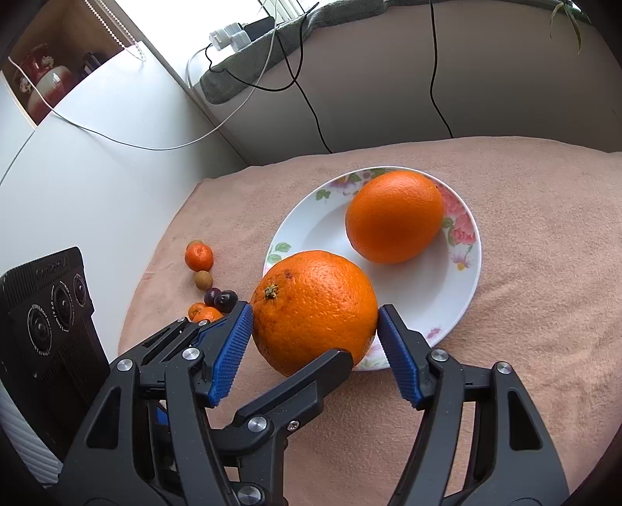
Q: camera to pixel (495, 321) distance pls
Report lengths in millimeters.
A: about 128 mm
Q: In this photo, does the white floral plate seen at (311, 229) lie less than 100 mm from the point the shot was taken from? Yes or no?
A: no
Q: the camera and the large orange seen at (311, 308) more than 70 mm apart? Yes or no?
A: yes
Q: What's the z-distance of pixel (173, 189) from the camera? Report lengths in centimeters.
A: about 45 cm
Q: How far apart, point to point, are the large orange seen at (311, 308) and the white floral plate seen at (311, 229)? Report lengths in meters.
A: about 0.14 m
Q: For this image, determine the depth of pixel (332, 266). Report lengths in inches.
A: about 5 in
